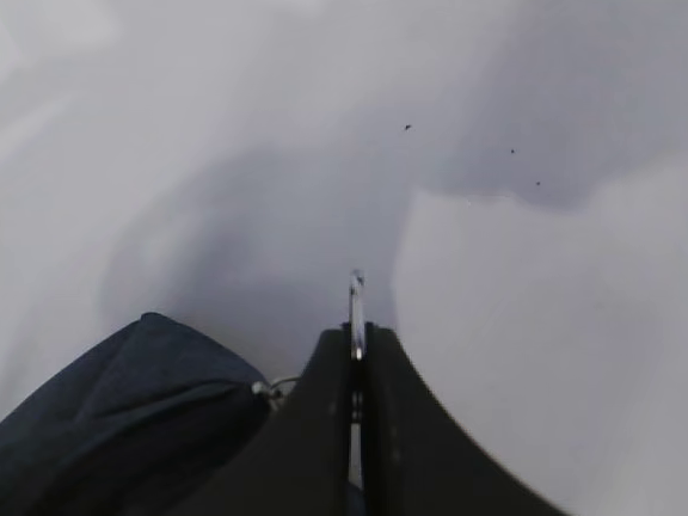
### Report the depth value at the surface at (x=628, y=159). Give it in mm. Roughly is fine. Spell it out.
One hundred seventy-six millimetres.

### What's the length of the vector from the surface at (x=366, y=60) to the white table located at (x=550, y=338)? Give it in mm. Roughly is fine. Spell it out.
One hundred eleven millimetres.

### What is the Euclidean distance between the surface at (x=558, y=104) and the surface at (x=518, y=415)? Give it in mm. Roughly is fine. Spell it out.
Ninety-eight millimetres.

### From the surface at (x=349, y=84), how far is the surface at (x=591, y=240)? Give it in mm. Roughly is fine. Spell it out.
Ninety-six millimetres.

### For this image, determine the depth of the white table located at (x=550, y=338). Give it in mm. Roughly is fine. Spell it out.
One hundred eighty-one millimetres.

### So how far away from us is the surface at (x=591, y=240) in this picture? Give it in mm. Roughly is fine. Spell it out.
One hundred seventy-eight millimetres.

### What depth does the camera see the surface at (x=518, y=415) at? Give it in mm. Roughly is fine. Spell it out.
One hundred eighty-three millimetres.

